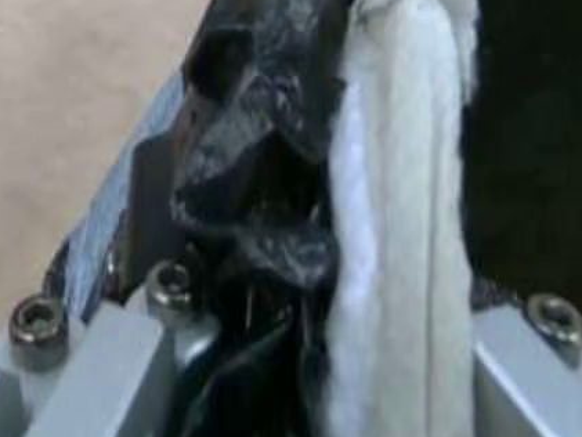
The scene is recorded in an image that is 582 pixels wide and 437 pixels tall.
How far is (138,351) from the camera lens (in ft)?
0.28

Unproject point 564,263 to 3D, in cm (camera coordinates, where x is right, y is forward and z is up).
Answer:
(8.3, 22.5, -0.9)

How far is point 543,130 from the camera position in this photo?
8.37 inches

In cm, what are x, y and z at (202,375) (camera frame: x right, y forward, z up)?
(-1.2, 9.6, -1.6)

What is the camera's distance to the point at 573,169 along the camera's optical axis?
0.22 meters

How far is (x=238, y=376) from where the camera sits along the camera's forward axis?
9.4 cm

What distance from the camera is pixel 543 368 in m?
0.09

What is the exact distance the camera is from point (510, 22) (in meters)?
0.19

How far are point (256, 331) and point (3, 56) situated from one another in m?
0.59

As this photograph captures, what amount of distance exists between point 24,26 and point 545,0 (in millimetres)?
560

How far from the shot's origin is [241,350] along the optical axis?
0.10 m

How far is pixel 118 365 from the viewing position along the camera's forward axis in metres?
0.08

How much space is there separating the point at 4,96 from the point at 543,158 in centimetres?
49.8

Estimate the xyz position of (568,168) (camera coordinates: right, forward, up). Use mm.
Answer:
(81, 216, 12)

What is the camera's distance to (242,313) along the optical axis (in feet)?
0.32
